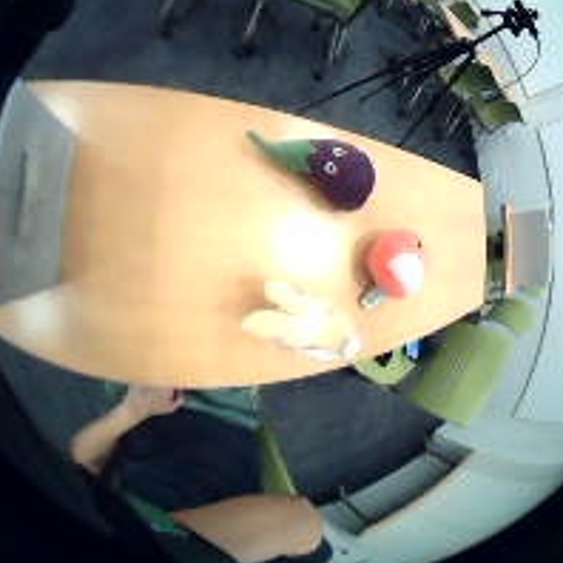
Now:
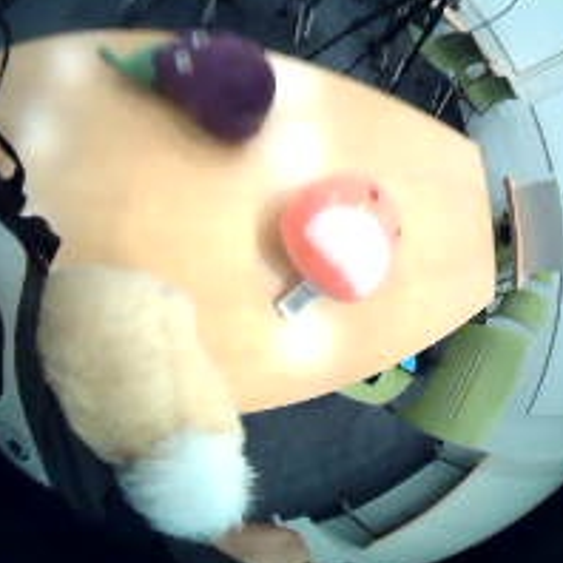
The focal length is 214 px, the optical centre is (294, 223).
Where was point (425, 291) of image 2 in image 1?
[434, 295]
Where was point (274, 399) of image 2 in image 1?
[349, 357]
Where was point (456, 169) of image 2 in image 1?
[466, 207]
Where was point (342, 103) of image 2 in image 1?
[397, 171]
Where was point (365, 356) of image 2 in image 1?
[397, 333]
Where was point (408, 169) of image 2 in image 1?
[432, 214]
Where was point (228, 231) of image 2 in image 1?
[337, 262]
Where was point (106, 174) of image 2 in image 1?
[266, 228]
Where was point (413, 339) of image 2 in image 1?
[425, 325]
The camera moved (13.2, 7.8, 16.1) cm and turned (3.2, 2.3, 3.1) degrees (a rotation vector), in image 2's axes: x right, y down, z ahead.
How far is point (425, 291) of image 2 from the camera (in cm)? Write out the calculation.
Same point in image 1: (434, 295)
Lens distortion: too large to triangulate
Estimated depth ≈ 31.0 cm
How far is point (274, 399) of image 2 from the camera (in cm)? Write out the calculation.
Same point in image 1: (349, 357)
Lens distortion: too large to triangulate
Estimated depth ≈ 20.0 cm
